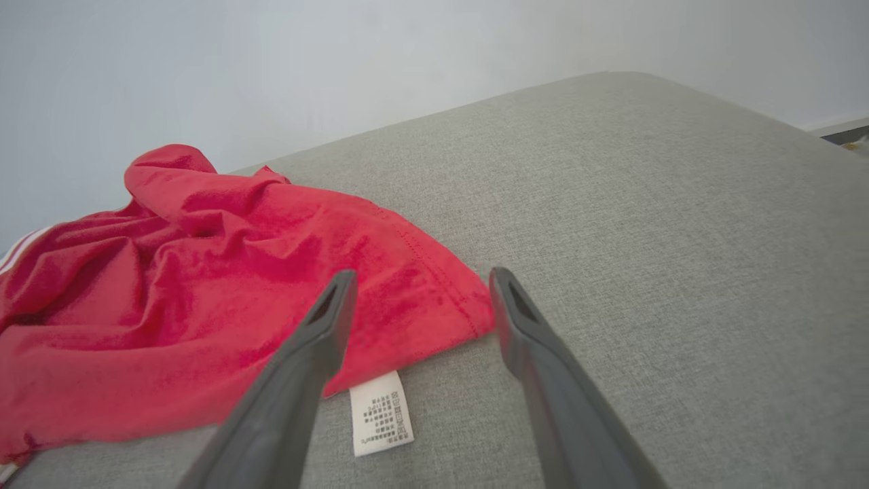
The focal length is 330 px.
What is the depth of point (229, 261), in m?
0.219
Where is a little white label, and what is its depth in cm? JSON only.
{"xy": [380, 415], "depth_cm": 15.1}
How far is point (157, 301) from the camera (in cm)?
21.5
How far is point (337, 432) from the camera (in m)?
0.149
